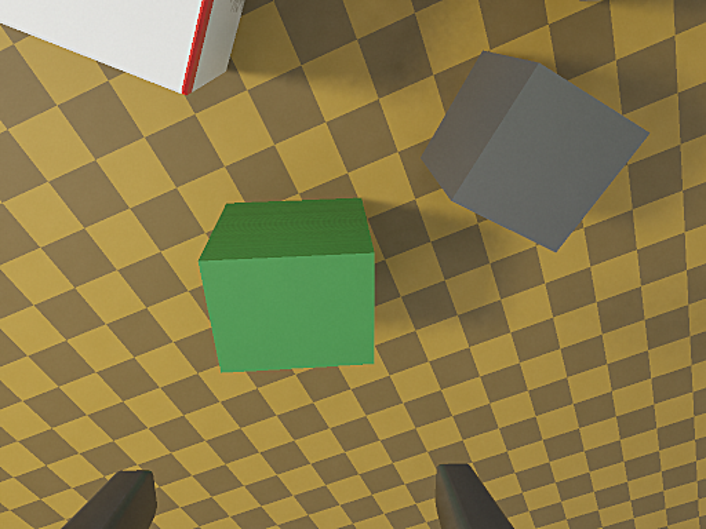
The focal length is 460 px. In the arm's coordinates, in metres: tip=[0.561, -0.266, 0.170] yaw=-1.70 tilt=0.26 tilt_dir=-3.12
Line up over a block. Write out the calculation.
Block: pixel (290, 285)
Going straight down, the gripper lands at: (305, 297)
Error right in the image ≈ -0.005 m
Error up in the image ≈ 0.005 m
Image right, in the arm's axes = (cos(yaw), sin(yaw)) = (cos(-1.70), sin(-1.70)) = (-0.129, -0.992)
Image up, in the arm's axes = (-sin(yaw), cos(yaw)) = (0.992, -0.129)
Move = error right × image right + error up × image up = -0.005 × (-0.129, -0.992) + 0.005 × (0.992, -0.129) = (0.006, 0.004) m
Goal = tip + move = (0.561, -0.266) + (0.006, 0.004) = (0.567, -0.262) m
Length of the move = √(0.006² + 0.004²) = 0.007 m
Lined up to begin with (within 0.02 m)? 0.007 < 0.02, so yes
